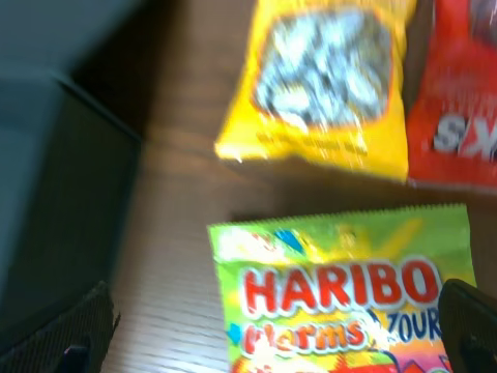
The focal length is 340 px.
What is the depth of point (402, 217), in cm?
18.8
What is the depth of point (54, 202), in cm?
15.3
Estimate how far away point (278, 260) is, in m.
0.188
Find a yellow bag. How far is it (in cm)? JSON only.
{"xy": [318, 110], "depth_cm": 19.2}
